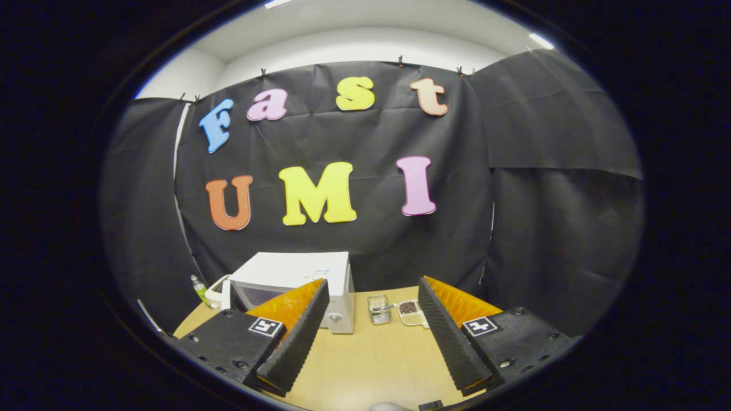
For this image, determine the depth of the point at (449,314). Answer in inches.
~3.2 inches.
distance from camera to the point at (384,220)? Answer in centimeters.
~85.1 centimeters.
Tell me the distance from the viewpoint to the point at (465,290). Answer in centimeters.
~97.1 centimeters.
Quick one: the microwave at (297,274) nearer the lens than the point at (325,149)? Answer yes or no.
Yes.
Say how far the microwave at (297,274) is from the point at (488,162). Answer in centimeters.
~108.6 centimeters.
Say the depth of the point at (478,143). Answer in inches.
~31.2 inches.
